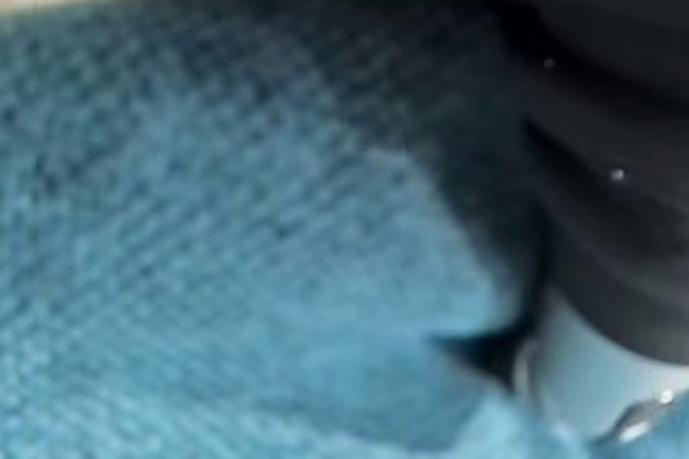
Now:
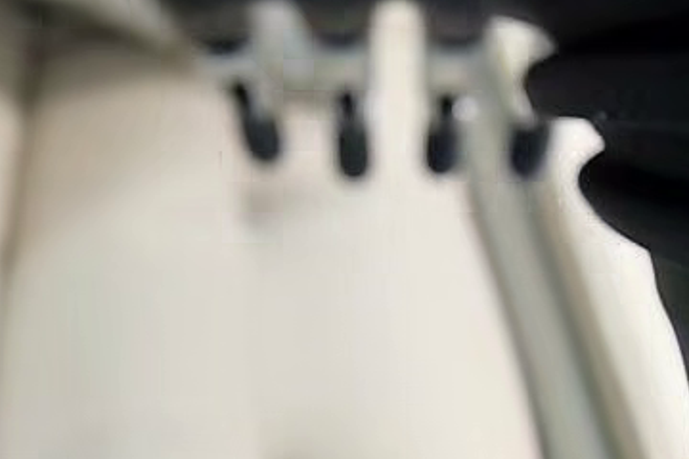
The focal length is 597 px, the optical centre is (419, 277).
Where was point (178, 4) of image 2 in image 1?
on the gripper
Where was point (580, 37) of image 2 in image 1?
on the gripper
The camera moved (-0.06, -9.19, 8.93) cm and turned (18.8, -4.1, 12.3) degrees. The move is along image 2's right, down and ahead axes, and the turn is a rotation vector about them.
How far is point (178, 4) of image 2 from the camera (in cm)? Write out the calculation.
In image 1: it moves with the camera, so can't triangulate
Estimated depth ≈ 8.8 cm
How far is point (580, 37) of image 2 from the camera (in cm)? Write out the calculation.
In image 1: it moves with the camera, so can't triangulate
Estimated depth ≈ 7.0 cm
